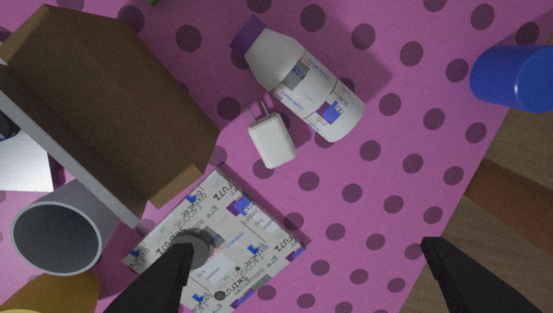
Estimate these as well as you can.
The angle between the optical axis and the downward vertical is 19 deg.
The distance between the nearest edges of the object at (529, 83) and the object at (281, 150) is 16.9 centimeters.
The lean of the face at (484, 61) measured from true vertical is 0 deg.
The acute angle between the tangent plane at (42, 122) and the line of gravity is 16 deg.
